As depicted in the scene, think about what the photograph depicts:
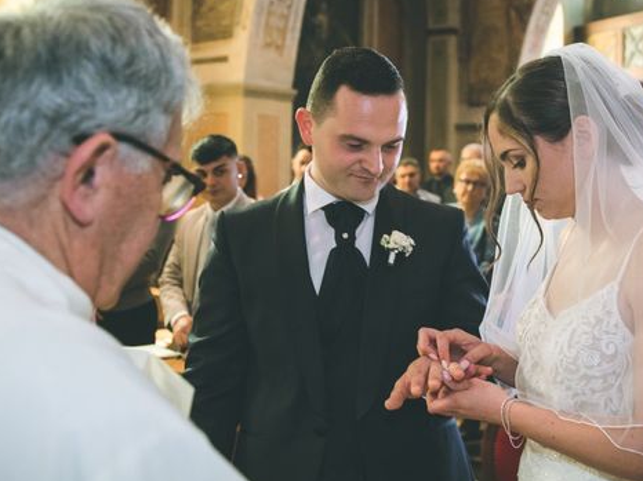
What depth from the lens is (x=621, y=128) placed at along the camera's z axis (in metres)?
1.88

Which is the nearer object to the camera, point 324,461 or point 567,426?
point 567,426

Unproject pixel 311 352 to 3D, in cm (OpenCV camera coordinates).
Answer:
(-3, 28, 200)

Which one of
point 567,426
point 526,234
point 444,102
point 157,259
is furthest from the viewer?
point 444,102

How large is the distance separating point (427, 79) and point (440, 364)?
36.3 ft

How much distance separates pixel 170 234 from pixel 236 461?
2009 millimetres

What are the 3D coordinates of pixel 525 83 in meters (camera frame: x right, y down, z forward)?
(0.49, -0.38, 1.86)

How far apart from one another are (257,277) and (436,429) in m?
0.64

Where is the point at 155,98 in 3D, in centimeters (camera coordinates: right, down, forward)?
(-23, -20, 109)

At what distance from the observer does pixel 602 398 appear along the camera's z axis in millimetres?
1696

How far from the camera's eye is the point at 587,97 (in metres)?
1.83

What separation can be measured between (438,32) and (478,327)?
1066 cm

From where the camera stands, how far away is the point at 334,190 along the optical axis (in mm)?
2184

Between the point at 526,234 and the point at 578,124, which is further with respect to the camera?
the point at 526,234

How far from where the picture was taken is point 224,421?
2.13 m

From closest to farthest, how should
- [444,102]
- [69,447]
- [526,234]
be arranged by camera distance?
[69,447] → [526,234] → [444,102]

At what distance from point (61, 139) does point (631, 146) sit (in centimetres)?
139

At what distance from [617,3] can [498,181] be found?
18.2m

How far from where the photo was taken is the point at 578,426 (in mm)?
1607

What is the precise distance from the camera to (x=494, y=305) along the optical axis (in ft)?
7.67

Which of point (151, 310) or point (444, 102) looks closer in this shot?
point (151, 310)

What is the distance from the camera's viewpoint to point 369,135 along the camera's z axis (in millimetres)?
2157

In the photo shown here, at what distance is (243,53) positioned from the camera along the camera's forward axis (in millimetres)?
7679
